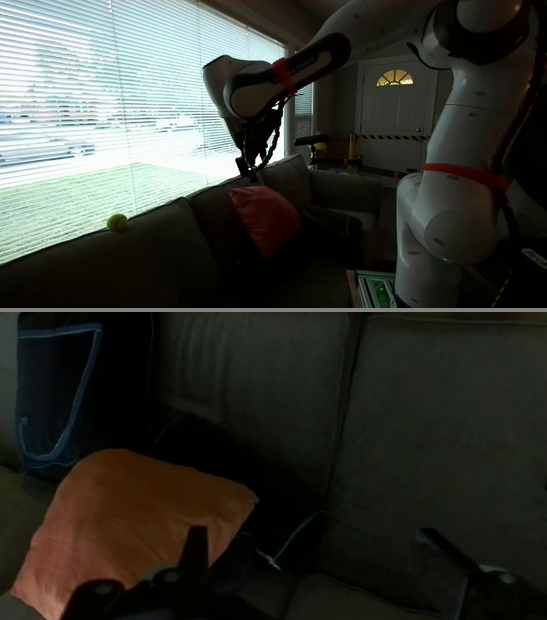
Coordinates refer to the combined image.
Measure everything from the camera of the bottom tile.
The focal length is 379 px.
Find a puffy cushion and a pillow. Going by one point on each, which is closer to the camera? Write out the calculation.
Puffy cushion: at (125, 513), depth ≈ 60.6 cm
Pillow: at (58, 389), depth ≈ 86.5 cm
Comparison: 60.6 < 86.5
Closer: puffy cushion
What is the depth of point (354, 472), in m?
0.798
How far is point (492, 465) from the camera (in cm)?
68.0
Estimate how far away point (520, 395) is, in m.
0.643
